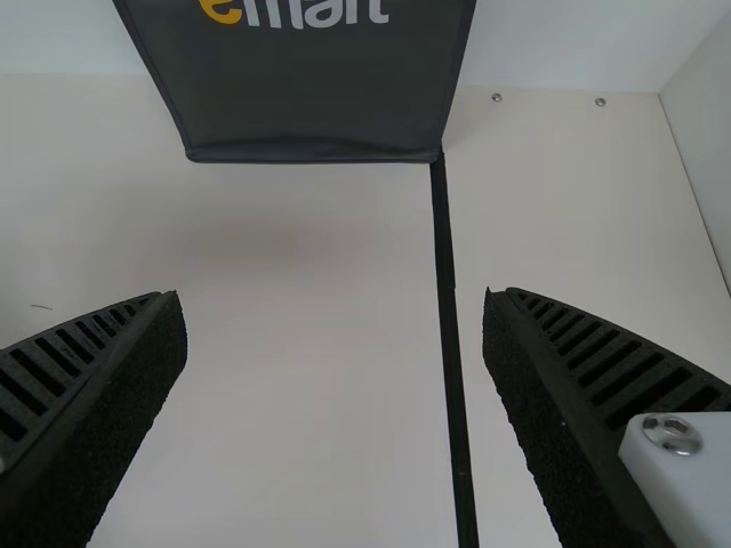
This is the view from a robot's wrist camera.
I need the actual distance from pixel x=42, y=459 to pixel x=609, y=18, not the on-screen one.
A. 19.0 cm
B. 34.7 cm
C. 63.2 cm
C.

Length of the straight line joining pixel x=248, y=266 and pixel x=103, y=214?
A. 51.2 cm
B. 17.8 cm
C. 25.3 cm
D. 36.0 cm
B.

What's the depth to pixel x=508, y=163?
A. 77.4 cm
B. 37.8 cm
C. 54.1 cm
C.

